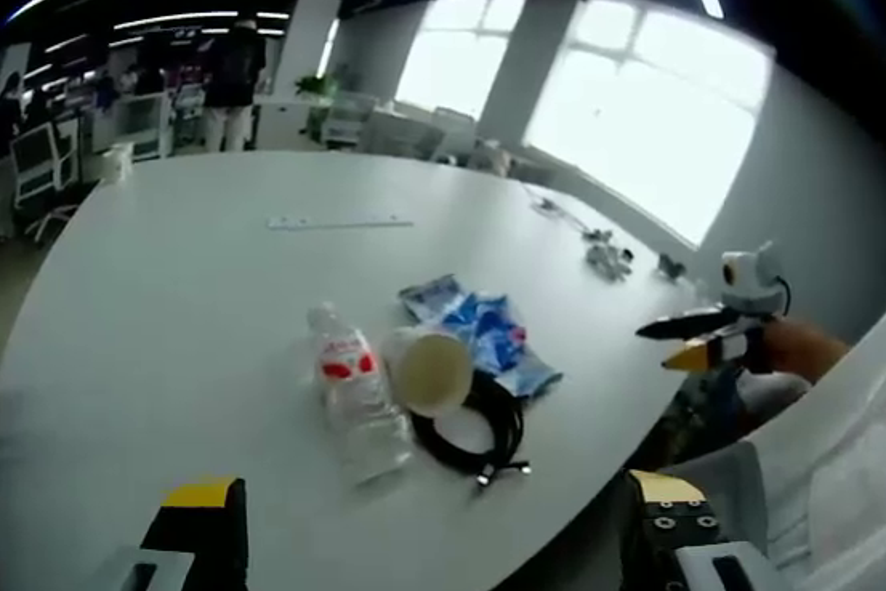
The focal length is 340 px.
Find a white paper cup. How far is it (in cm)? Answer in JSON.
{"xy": [428, 362], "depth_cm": 27.2}
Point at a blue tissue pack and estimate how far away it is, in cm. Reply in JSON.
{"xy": [475, 317], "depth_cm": 38.9}
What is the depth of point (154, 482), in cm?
18.4
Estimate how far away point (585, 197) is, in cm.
224.5
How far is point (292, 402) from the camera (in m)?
0.289
